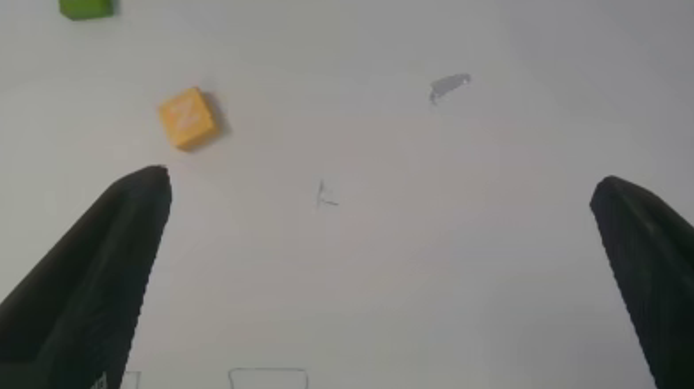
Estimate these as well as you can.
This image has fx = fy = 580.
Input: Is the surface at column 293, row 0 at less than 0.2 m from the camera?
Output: no
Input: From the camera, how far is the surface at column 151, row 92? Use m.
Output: The camera is 0.381 m from the surface at column 151, row 92.
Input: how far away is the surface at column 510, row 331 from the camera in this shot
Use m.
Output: That's 0.355 m.
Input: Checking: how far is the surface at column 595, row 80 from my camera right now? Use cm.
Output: The depth is 36.8 cm.
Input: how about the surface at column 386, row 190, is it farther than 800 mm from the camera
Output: no
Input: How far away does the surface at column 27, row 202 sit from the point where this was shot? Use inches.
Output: 14.9 in.
